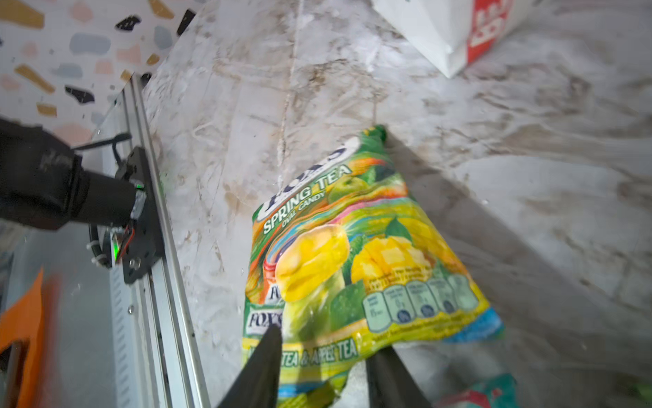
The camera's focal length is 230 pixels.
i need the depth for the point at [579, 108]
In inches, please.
Approx. 5.3 in.
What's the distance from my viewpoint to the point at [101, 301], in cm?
Approx. 32.2 cm.
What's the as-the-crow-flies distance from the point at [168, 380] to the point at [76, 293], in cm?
Approx. 27.2 cm.
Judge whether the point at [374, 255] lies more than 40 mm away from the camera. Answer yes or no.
Yes.
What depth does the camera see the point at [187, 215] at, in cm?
Approx. 28.1 cm.
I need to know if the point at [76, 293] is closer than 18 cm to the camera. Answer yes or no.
No.
